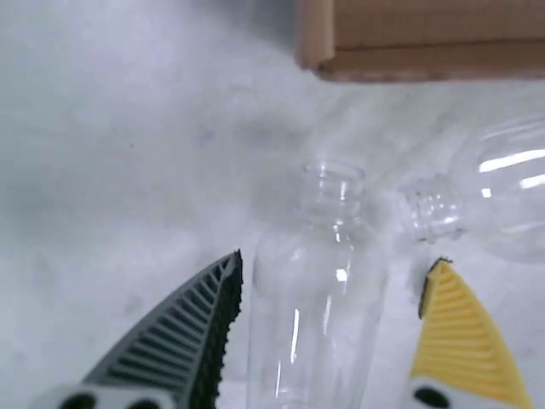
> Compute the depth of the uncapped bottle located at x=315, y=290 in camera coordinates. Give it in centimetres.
about 13.9 cm
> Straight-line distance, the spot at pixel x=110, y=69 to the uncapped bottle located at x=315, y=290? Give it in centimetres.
about 10.0 cm
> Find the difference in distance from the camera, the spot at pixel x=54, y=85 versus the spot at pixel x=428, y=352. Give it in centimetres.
about 3.4 cm
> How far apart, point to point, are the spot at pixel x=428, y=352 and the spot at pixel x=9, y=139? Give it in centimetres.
about 14.2 cm
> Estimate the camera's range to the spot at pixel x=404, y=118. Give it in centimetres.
about 12.5 cm
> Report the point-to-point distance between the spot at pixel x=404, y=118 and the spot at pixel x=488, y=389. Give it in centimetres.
about 8.1 cm
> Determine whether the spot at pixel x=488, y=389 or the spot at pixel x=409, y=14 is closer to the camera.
the spot at pixel x=488, y=389
